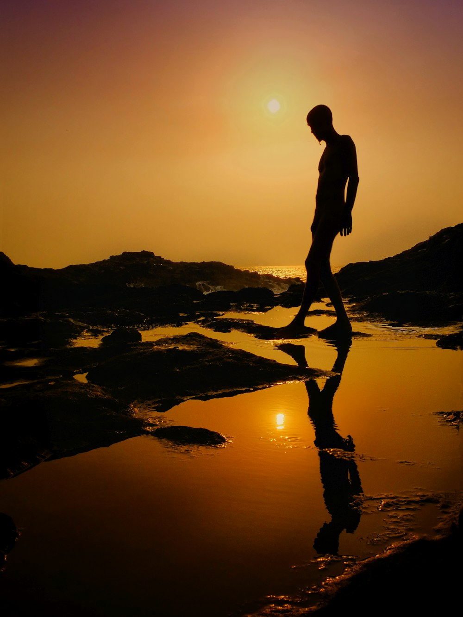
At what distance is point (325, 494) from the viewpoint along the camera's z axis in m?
2.10

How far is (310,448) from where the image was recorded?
267cm

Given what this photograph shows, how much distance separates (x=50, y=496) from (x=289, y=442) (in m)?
1.25

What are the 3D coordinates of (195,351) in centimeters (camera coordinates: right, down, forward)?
(-35, 41, 485)

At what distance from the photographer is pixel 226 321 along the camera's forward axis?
841 centimetres

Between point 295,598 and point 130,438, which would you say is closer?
point 295,598

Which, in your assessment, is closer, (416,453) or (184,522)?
(184,522)

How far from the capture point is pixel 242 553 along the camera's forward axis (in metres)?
1.66

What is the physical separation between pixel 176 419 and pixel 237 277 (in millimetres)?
21945

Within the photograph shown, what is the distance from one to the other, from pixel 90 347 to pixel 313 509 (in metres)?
4.26

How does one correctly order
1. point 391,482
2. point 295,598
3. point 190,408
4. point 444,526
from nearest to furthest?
1. point 295,598
2. point 444,526
3. point 391,482
4. point 190,408

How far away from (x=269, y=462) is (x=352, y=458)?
415 millimetres

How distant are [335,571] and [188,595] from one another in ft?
1.49

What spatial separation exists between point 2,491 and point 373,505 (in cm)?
151

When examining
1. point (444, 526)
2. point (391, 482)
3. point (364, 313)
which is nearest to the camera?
point (444, 526)

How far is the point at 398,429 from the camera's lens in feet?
9.58

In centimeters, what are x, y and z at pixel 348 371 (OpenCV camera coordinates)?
(106, 57, 460)

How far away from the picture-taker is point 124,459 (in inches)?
98.4

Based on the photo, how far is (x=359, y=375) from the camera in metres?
4.44

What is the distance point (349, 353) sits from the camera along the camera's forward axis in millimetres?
5586

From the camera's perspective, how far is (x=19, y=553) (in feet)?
5.39

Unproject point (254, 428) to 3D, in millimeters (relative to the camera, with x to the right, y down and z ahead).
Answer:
(135, 709, 2996)

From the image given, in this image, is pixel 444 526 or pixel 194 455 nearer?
pixel 444 526
